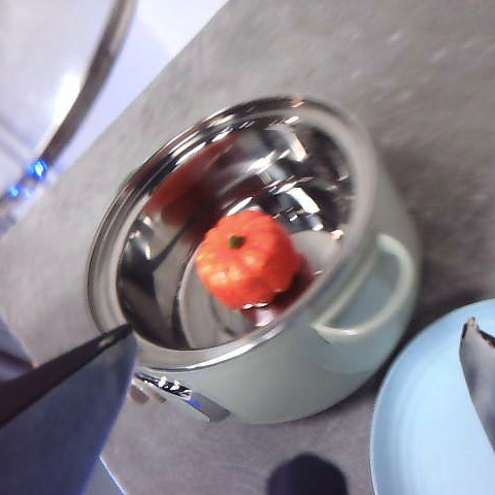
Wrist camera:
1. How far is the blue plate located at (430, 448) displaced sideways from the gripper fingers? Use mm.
Right by 15mm
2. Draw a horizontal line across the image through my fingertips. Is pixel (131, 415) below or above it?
Below
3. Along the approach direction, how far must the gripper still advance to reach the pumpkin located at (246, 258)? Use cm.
Roughly 20.1cm
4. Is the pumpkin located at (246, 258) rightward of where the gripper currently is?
No
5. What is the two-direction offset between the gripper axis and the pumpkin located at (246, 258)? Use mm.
Left by 39mm, down by 60mm
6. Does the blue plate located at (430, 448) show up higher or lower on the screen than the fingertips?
Lower
